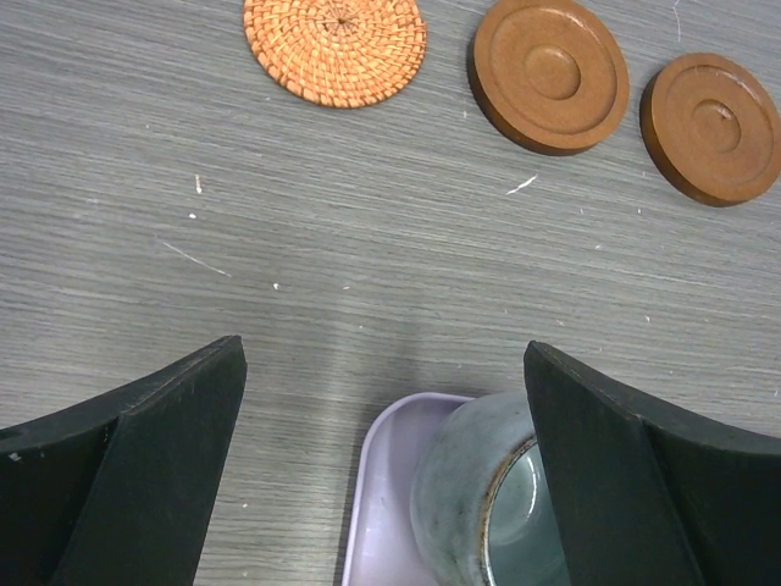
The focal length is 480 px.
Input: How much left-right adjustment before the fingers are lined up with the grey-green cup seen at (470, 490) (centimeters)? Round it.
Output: right by 3cm
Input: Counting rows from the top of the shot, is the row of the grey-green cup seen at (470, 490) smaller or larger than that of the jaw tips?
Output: larger
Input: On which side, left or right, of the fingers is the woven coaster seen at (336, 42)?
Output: left
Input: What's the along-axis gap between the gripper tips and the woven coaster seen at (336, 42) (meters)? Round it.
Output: 0.21m
